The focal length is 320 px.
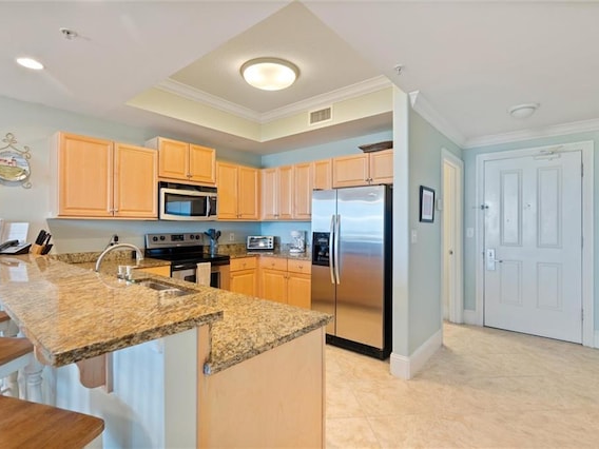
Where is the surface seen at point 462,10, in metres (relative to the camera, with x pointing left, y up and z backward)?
(-0.83, 1.09, -1.63)

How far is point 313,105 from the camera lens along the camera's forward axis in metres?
3.63

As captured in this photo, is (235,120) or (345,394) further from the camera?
(235,120)

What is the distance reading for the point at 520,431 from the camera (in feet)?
6.55

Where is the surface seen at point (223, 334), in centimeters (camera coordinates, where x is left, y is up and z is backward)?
(26, -38, -109)

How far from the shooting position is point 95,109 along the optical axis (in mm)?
2995

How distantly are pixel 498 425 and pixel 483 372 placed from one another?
2.54ft

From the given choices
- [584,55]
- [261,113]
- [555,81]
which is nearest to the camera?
[584,55]

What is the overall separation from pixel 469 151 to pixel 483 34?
256 centimetres

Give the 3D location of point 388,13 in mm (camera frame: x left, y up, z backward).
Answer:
(-457, 1086, -1635)

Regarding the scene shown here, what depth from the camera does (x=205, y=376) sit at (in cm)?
87

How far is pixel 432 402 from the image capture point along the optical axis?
7.59ft

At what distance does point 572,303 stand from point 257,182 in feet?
13.1

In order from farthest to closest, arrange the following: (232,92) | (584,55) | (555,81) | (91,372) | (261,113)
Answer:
(261,113) > (232,92) > (555,81) > (584,55) > (91,372)

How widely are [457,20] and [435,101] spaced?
3.87 feet

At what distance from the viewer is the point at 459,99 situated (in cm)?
280

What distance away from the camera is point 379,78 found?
10.0 ft

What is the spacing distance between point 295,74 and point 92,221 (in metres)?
2.52

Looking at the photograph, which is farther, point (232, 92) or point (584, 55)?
point (232, 92)

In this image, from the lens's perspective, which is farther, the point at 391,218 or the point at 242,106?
the point at 242,106

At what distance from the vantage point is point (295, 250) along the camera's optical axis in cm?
429

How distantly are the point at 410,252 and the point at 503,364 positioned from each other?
1.40 m

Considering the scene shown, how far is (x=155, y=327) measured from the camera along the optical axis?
74 cm
